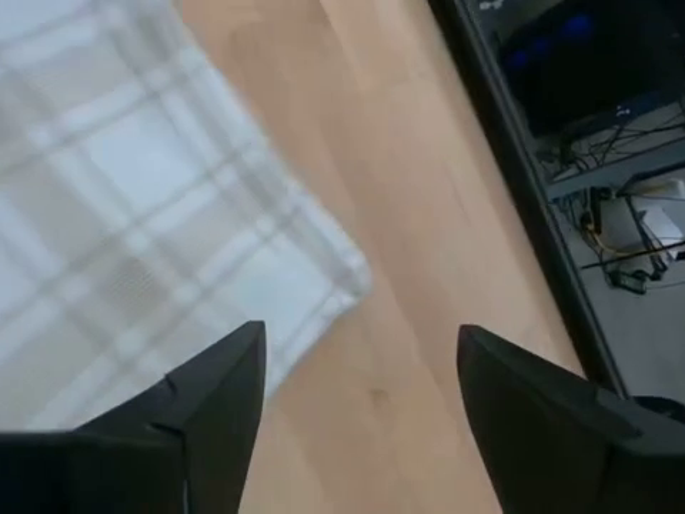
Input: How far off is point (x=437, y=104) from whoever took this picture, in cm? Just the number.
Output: 32.7
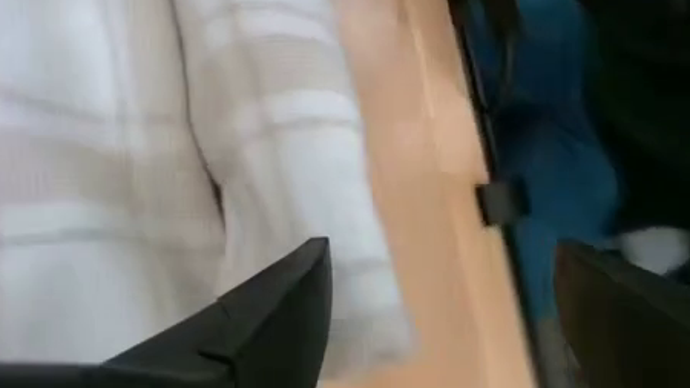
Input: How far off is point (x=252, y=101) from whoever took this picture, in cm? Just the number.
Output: 16.3
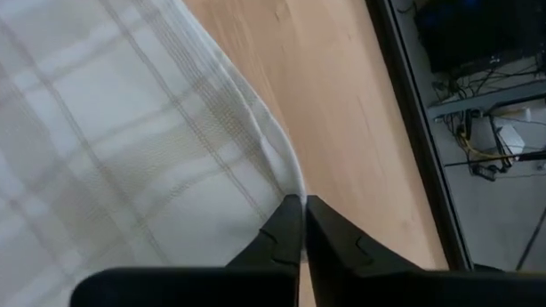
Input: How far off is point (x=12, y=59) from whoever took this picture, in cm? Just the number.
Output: 13.4
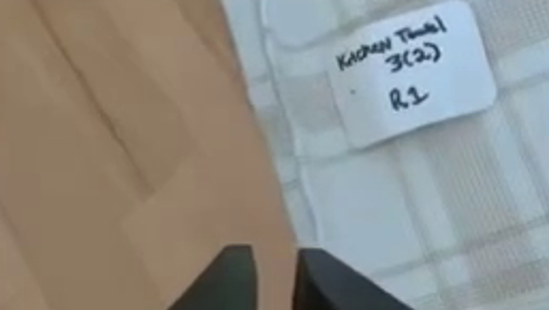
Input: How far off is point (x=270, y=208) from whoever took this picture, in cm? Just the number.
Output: 24.0
